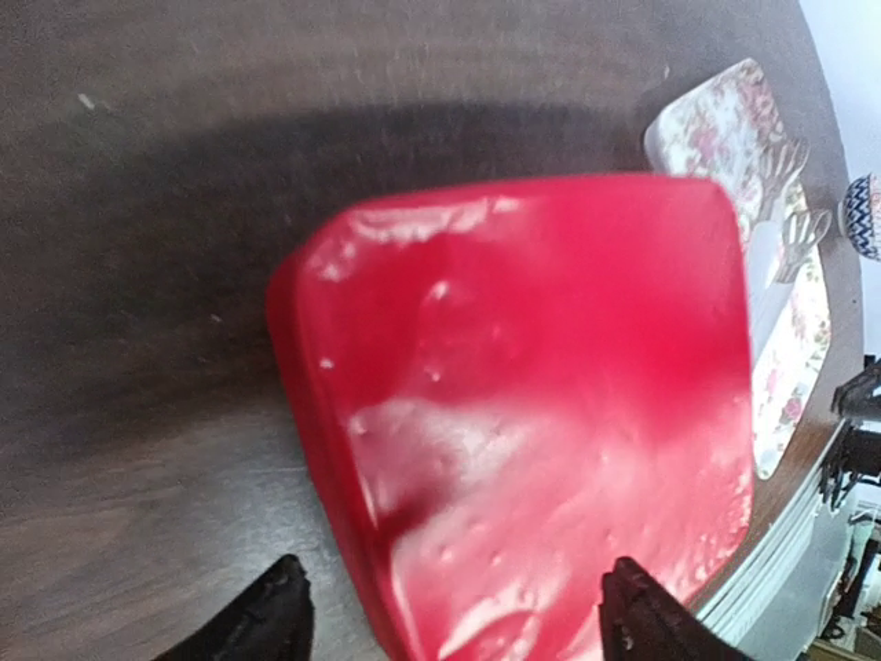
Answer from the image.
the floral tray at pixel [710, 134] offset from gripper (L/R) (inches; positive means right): 7
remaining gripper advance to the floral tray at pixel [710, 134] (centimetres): 24
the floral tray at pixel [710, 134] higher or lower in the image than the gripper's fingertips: higher
